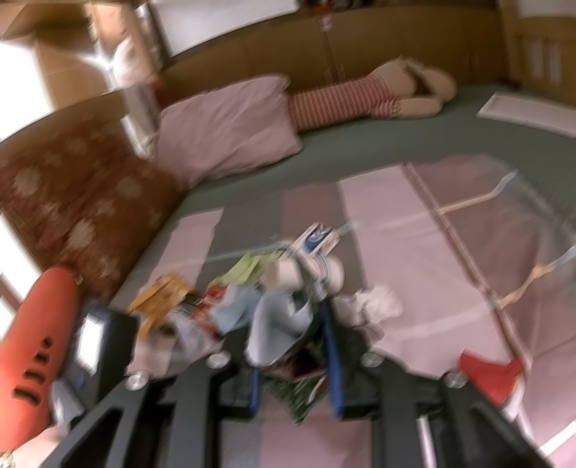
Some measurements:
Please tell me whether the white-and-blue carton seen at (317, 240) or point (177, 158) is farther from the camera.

point (177, 158)

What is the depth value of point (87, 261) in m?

0.475

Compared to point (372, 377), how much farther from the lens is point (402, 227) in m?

0.344

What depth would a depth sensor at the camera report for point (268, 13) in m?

1.042

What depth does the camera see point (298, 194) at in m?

0.599

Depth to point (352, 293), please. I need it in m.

0.346

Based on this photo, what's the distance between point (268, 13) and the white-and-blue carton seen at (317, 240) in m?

1.266

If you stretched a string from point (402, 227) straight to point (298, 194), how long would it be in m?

0.253

